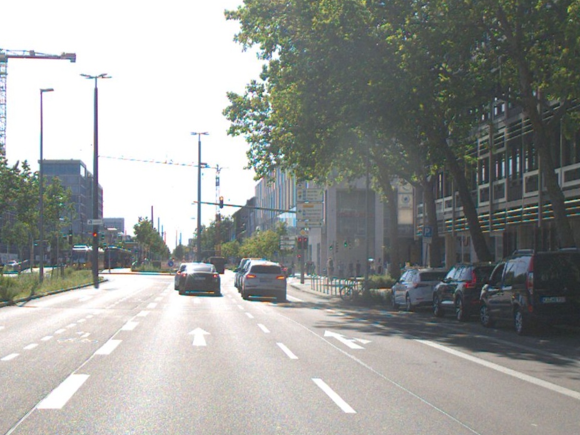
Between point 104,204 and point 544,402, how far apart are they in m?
64.7

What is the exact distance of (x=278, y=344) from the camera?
18194mm

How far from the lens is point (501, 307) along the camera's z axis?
81.7 ft

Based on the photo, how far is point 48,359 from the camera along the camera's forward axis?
14497 mm

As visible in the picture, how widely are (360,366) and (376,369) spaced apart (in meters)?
0.44

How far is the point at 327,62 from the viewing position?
3266cm

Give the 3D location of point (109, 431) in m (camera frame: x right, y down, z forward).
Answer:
(-1.57, 1.78, 8.64)

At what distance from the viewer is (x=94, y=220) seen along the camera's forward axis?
2913 inches

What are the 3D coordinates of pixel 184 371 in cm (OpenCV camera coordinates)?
(-140, 195, 1334)

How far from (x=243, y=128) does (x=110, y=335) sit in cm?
3467

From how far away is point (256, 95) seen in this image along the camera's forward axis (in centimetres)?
5329

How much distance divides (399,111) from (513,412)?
68.5ft

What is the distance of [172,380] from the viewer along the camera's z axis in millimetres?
12390

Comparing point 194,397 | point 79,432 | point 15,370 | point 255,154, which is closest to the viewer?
point 79,432

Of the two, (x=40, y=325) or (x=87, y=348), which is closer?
(x=87, y=348)

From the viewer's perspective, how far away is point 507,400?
37.5ft

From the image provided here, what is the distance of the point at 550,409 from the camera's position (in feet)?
36.0

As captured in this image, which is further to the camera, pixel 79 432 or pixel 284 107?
pixel 284 107

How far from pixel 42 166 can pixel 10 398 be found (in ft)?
116

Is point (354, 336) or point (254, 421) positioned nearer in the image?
point (254, 421)

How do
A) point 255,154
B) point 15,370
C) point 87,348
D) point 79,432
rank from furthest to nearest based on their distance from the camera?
point 255,154 → point 87,348 → point 15,370 → point 79,432

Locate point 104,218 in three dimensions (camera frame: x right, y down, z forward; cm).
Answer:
(-1366, 1, 7366)

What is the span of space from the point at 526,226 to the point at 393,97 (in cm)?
2596
